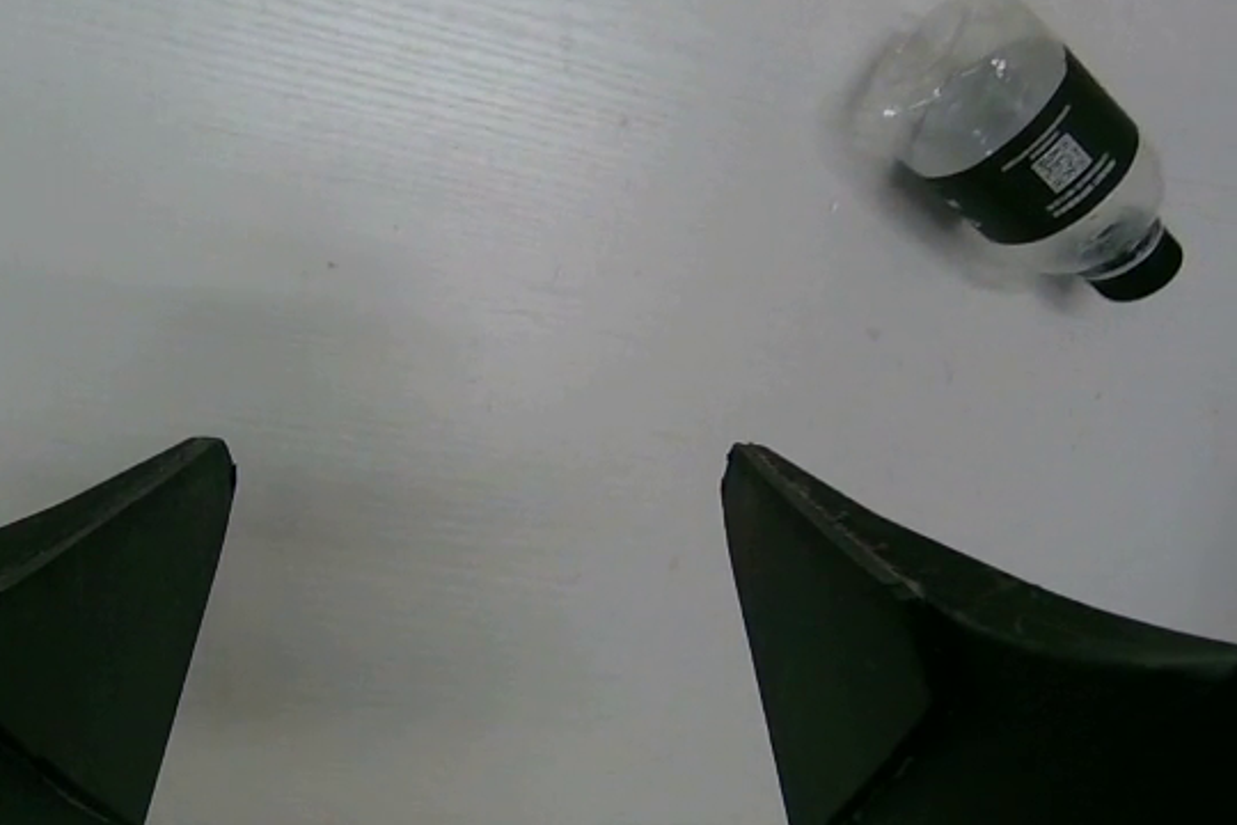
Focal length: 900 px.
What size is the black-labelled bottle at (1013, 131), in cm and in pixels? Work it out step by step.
True span ≈ 13.8 cm
Endpoints: (899, 38), (1179, 267)
Span in the image = √((1179 - 899)² + (267 - 38)²) = 362 px
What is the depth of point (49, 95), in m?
0.281
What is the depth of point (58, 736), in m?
0.096
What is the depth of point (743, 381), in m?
0.345
